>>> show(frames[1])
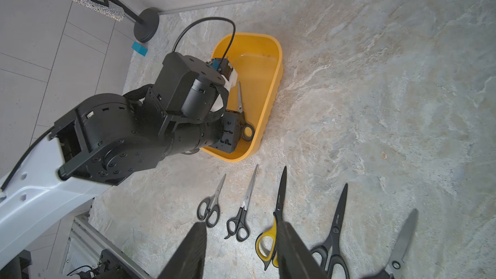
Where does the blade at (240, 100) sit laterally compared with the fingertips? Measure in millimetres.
left 6

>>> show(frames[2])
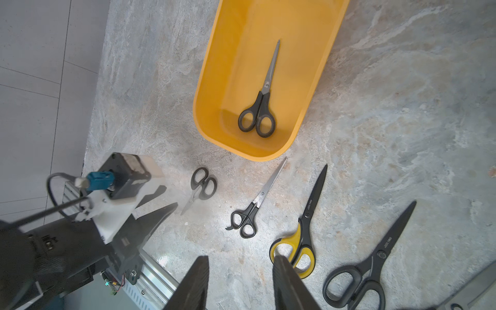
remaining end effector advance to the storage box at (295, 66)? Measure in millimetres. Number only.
245

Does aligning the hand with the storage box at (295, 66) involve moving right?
yep

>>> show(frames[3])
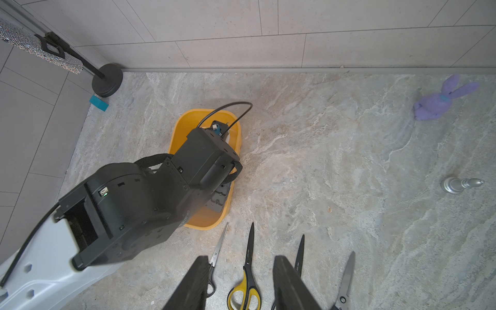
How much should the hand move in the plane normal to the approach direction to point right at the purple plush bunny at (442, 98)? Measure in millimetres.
right 353; up 48

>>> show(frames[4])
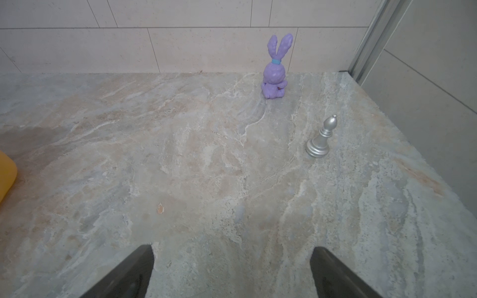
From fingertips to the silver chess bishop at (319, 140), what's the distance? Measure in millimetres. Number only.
177

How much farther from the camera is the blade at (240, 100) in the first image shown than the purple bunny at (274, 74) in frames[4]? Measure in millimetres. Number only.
168

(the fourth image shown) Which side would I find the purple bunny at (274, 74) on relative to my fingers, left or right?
right

